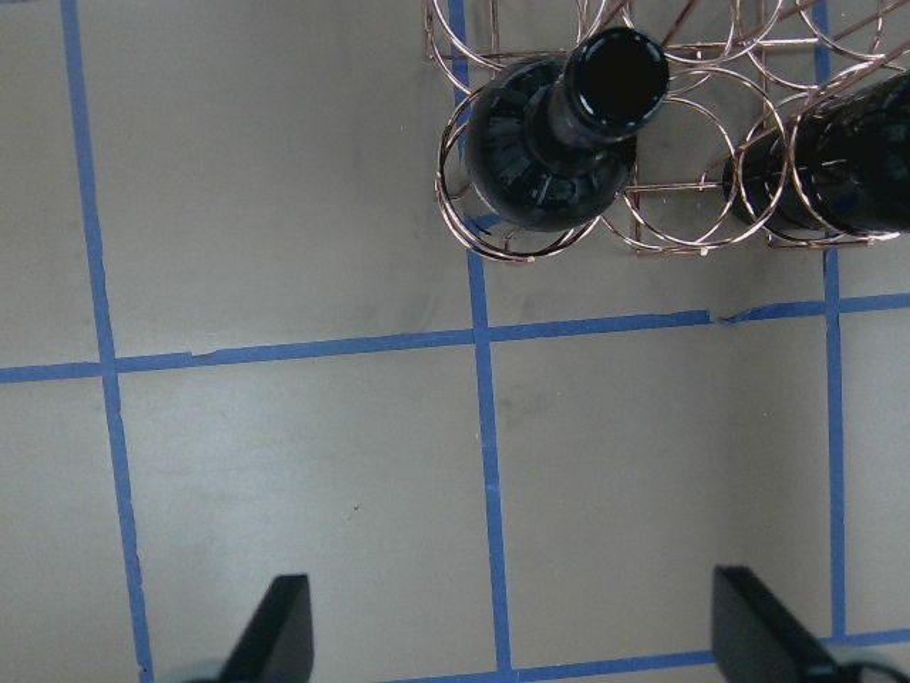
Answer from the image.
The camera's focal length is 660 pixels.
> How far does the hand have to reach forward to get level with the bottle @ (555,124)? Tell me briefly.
59 mm forward.
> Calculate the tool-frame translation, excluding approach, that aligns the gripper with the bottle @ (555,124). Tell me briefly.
Shift it 18 mm to the right and 123 mm up.
